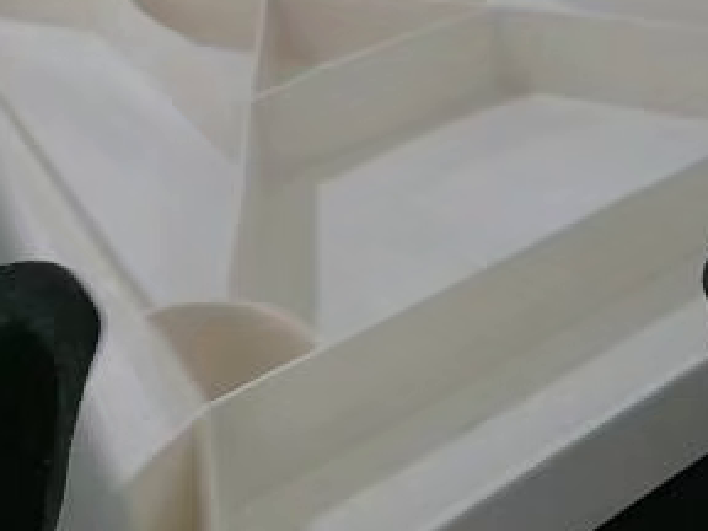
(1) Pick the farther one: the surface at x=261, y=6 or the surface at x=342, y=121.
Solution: the surface at x=261, y=6
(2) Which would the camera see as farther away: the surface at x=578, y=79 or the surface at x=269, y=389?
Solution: the surface at x=578, y=79
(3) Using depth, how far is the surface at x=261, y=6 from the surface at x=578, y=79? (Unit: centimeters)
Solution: about 10.1 cm
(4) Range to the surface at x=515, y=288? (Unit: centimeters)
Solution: about 18.3 cm
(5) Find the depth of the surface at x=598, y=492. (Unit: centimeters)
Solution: about 14.9 cm
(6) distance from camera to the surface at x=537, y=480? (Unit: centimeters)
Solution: about 14.6 cm
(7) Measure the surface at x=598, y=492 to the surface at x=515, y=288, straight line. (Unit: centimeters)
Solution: about 4.5 cm
